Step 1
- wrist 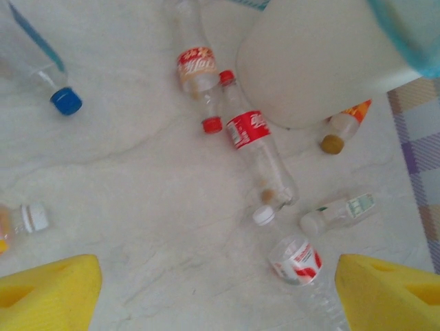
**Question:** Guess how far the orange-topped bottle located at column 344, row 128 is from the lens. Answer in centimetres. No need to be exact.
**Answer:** 54

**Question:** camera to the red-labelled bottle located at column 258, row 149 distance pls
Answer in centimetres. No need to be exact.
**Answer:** 43

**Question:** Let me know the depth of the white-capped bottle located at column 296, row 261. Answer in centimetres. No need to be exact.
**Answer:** 39

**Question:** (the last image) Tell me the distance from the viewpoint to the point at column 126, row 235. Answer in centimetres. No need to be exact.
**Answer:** 36

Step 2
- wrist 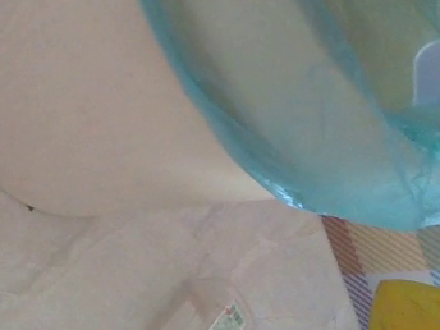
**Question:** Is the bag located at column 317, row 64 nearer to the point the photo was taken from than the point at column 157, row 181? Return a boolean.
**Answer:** true

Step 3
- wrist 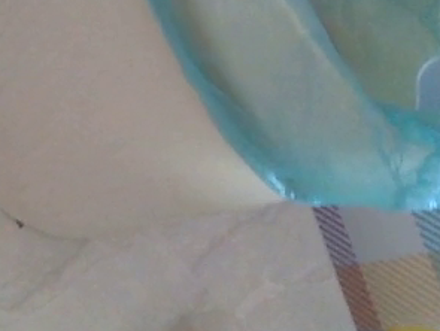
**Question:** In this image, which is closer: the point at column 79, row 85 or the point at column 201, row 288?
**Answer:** point at column 79, row 85

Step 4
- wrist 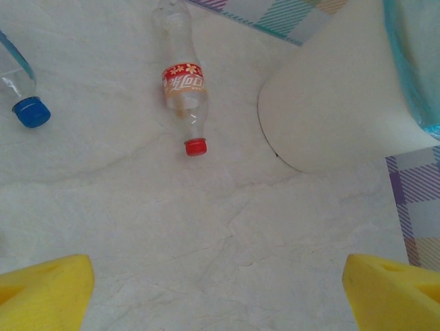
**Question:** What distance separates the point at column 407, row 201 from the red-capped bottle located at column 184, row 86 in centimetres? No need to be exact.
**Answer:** 67

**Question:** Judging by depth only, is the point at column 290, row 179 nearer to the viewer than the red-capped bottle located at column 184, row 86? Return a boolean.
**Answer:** false

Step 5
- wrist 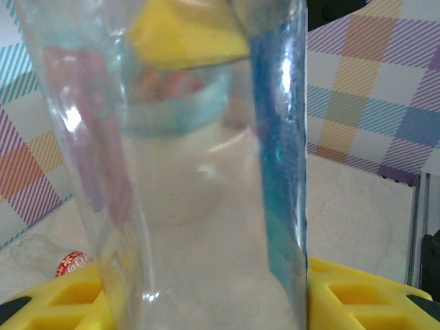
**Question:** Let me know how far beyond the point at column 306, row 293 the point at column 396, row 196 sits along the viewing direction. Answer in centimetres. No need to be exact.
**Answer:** 56

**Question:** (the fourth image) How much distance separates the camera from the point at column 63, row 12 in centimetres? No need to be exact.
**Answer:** 38

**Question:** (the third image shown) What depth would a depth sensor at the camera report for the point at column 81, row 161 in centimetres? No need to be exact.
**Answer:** 33

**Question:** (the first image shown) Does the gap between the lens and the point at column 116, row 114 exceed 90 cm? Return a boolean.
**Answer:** false

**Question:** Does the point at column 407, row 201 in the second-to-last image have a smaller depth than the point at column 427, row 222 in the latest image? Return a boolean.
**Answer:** false

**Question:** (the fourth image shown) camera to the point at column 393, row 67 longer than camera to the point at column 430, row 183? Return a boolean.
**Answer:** false

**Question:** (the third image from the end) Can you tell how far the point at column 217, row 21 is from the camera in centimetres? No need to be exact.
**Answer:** 22

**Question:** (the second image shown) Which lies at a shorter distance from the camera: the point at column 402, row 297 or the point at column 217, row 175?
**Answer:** point at column 402, row 297

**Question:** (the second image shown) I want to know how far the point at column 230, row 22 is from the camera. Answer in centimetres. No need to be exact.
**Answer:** 15

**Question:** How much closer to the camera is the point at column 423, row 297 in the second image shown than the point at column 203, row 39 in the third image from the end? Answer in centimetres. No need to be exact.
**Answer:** 14

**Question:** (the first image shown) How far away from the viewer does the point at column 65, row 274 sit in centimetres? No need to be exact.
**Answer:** 7

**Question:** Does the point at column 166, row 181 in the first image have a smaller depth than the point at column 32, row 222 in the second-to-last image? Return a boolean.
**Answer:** false

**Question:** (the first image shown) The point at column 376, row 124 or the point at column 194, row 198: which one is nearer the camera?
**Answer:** point at column 194, row 198

